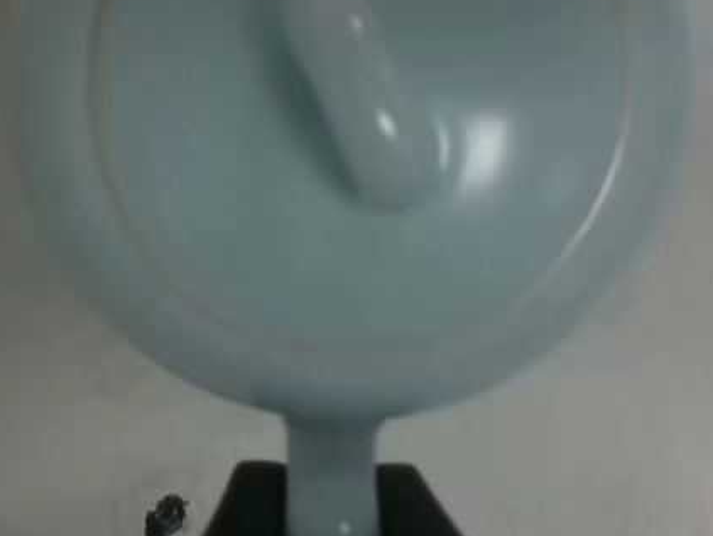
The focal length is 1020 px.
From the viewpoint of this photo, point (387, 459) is 244 mm away.
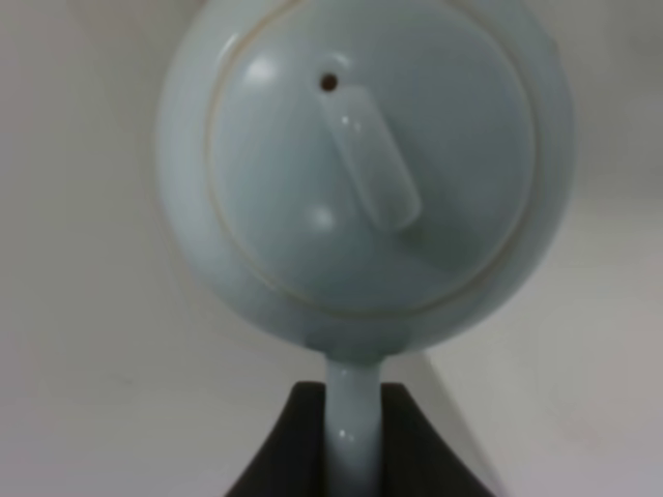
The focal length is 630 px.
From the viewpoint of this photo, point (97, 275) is 313 mm away.
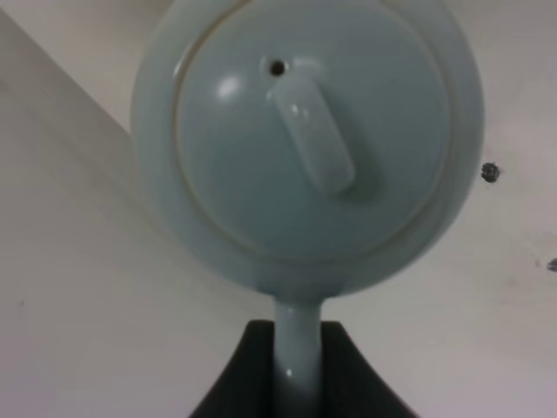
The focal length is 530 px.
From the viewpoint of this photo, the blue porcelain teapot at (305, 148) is 91 mm away.
